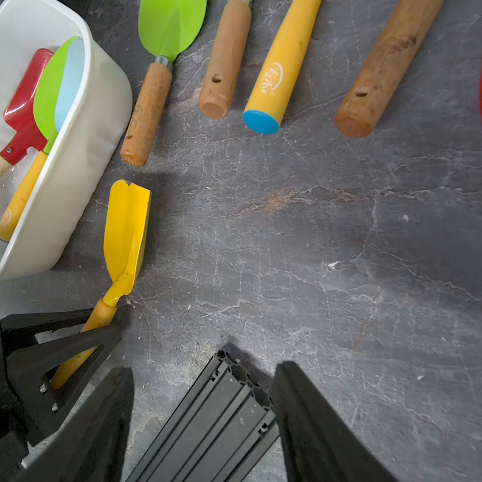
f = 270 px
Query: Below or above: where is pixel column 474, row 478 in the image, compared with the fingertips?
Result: Pixel column 474, row 478 appears below the fingertips in the image.
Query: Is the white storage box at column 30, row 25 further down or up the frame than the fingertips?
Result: The white storage box at column 30, row 25 is further up in the frame.
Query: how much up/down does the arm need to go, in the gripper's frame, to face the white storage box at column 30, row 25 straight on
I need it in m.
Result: Estimate: 0.140 metres up.
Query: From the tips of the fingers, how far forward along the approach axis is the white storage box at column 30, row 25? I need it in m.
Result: Looks like 0.263 metres.
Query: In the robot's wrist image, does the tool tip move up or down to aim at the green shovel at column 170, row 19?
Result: Head up to aim at the green shovel at column 170, row 19.
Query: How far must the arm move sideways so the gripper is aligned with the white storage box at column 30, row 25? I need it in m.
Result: Something like 0.175 metres to the left.
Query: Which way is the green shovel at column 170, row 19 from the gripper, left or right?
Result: Left!
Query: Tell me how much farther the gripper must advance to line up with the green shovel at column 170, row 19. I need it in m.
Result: Something like 0.233 metres.
